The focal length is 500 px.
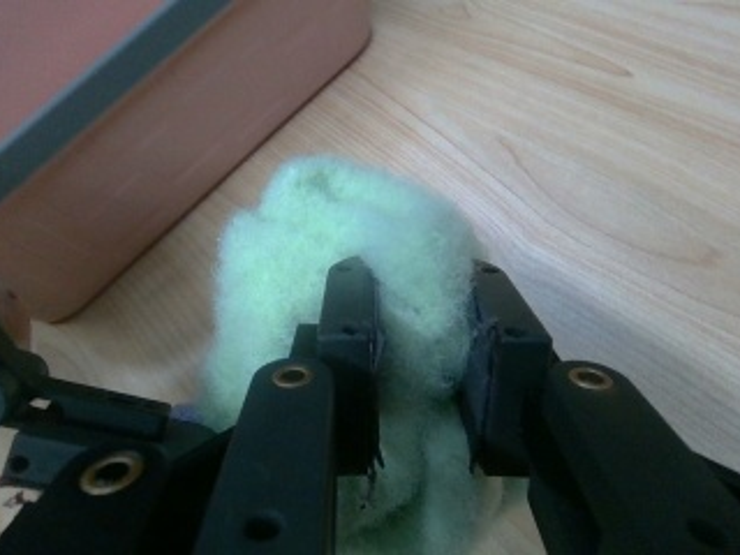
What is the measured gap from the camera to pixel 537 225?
20.1 centimetres

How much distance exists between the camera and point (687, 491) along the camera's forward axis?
5.2 centimetres

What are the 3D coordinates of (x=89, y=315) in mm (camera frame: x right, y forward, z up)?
(-142, 251, -19)

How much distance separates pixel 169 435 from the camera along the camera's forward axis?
0.09 m

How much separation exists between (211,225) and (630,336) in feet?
0.64

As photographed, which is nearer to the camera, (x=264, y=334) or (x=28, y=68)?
(x=264, y=334)

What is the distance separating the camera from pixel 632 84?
219mm

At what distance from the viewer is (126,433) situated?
0.09 meters

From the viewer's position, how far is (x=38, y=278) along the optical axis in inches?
8.77

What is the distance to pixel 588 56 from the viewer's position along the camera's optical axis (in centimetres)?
23.2

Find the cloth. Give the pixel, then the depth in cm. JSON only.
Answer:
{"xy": [317, 230], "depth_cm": 9.3}

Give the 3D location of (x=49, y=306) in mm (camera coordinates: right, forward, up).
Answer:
(-154, 237, -14)

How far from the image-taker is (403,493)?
86 millimetres

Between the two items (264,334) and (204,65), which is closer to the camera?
(264,334)

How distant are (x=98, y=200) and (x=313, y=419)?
20.3 cm

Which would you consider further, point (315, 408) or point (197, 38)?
point (197, 38)

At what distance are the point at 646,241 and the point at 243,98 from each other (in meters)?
0.19

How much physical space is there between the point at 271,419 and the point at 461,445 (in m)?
0.04
